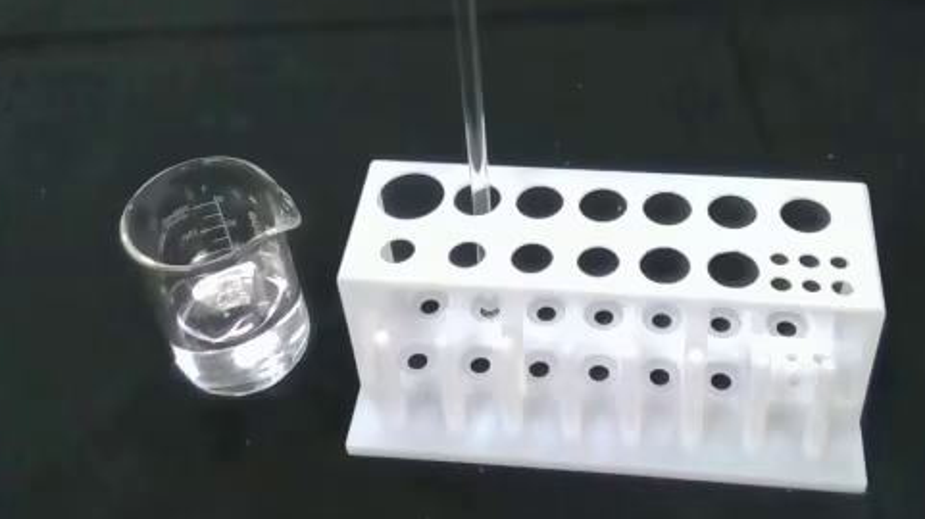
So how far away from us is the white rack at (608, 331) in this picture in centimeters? 50.9
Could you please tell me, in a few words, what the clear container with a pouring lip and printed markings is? A glass beaker
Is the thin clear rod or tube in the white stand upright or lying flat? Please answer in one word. Upright
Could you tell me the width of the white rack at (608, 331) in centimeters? 13.2
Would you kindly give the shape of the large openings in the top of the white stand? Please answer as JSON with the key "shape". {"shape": "round"}
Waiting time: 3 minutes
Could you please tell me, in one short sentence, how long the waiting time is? The waiting time is 3 minutes.
